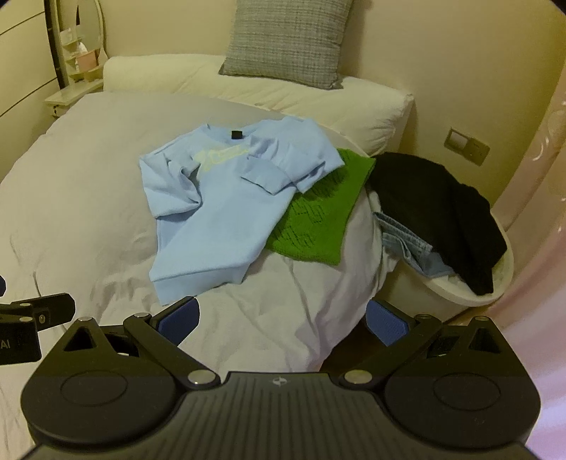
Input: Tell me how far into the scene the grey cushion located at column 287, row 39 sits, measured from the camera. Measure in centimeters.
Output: I'd say 60.0cm.
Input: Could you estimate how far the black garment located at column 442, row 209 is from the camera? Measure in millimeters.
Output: The camera is 553mm from the black garment located at column 442, row 209.
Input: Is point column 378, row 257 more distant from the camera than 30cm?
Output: Yep
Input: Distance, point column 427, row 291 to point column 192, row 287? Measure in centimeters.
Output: 57.0cm
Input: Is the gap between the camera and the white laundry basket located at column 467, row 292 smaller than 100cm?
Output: Yep
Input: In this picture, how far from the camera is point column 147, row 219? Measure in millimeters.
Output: Close to 552mm.
